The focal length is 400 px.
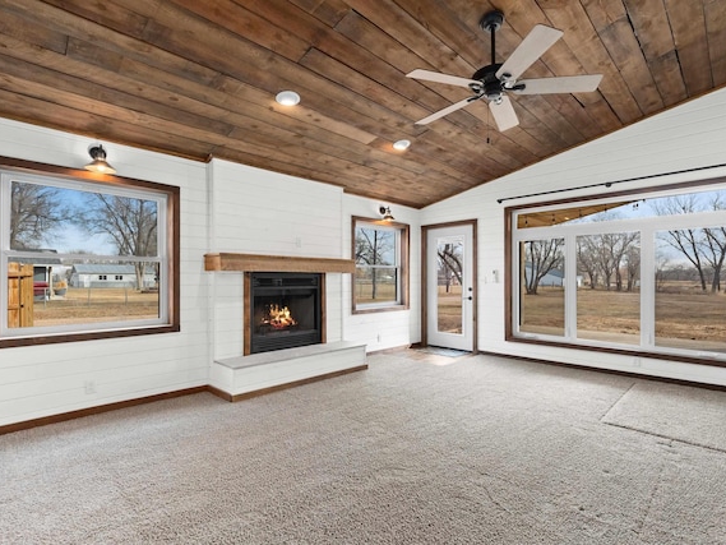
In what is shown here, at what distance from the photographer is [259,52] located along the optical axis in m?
2.83

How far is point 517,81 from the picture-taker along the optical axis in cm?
260

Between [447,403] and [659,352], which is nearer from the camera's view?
[447,403]

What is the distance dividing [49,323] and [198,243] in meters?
1.46

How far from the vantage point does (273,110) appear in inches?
140

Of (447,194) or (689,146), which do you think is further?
(447,194)

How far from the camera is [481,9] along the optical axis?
8.69 feet

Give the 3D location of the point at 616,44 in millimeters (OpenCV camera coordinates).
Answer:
(2046, -1838, 3175)

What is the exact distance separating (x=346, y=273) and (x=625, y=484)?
3.94 metres

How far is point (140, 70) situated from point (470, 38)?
2370mm

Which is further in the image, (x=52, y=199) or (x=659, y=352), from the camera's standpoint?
(x=659, y=352)

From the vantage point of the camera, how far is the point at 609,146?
15.8 ft

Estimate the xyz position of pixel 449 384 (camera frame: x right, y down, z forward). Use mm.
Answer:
(977, 1259, 4469)

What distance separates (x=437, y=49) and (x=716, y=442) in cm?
356

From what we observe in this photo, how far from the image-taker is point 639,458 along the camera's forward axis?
2655 millimetres

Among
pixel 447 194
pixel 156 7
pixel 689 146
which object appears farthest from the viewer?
pixel 447 194

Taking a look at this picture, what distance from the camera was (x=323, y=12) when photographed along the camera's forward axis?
2554 mm

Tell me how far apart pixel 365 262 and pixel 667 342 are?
4.02 meters

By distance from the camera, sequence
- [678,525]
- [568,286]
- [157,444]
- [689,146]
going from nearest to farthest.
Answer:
[678,525] < [157,444] < [689,146] < [568,286]

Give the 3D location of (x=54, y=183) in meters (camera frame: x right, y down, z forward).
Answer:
(-2.71, -0.79, 3.60)

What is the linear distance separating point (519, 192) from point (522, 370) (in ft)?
8.12

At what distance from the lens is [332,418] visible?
350 cm

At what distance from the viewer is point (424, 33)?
282cm
